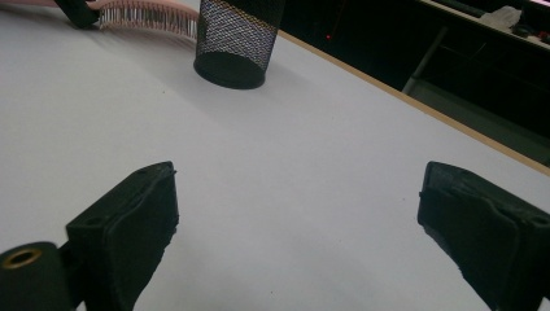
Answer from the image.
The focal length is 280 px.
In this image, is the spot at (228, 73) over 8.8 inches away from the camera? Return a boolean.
True
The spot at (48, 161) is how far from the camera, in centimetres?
16.9
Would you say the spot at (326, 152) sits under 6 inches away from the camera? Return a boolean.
False
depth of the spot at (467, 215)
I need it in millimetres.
74
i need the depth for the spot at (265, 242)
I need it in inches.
6.6
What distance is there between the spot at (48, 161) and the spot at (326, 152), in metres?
0.205
